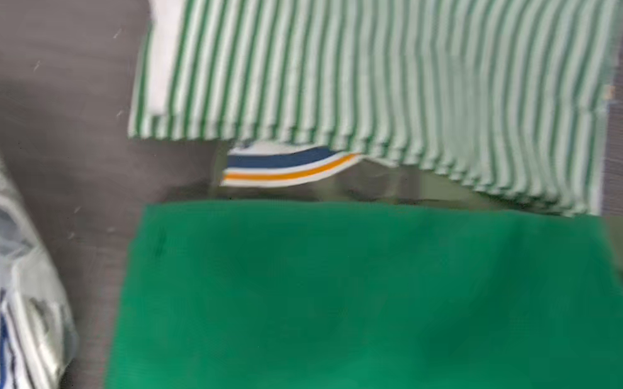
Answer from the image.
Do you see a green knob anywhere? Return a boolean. false
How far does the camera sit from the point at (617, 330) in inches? 8.5 inches
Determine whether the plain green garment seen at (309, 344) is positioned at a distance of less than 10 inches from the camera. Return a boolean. true
